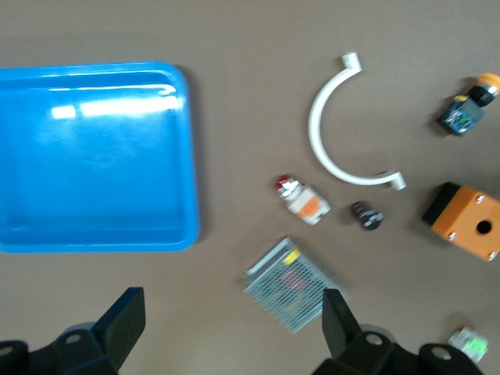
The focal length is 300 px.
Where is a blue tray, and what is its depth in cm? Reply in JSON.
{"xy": [98, 164], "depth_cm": 45.0}
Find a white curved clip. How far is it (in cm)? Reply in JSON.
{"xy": [351, 62], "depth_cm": 38.2}
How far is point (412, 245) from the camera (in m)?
0.468
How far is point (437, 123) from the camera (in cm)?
41.7
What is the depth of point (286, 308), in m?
0.459
